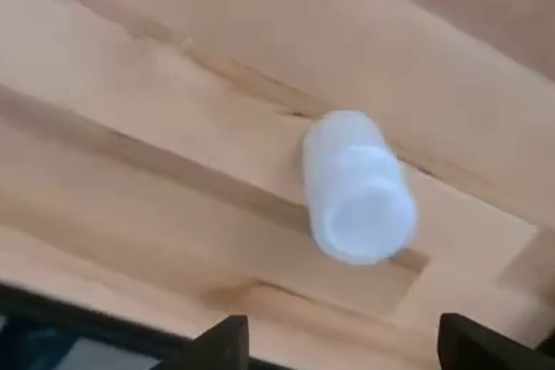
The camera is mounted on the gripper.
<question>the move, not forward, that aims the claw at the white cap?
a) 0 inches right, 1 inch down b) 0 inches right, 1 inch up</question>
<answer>b) 0 inches right, 1 inch up</answer>
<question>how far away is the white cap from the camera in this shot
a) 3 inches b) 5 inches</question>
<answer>b) 5 inches</answer>
